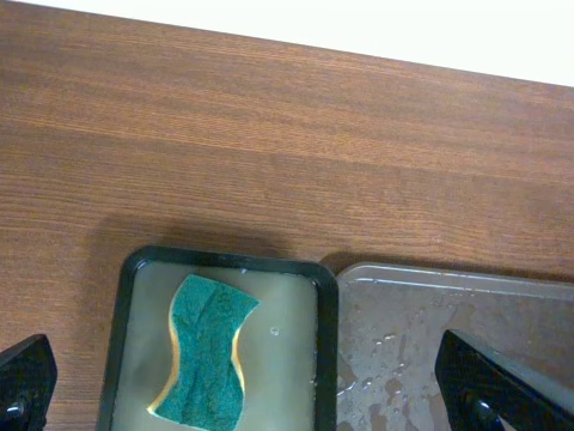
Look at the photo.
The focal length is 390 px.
| distance, fingertips to the narrow dark tray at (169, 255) | 268 mm. |
| jaw alignment to the green-and-yellow sponge | Left 39 mm, down 192 mm. |
| the green-and-yellow sponge approach depth from the jaw tips | 137 mm. |
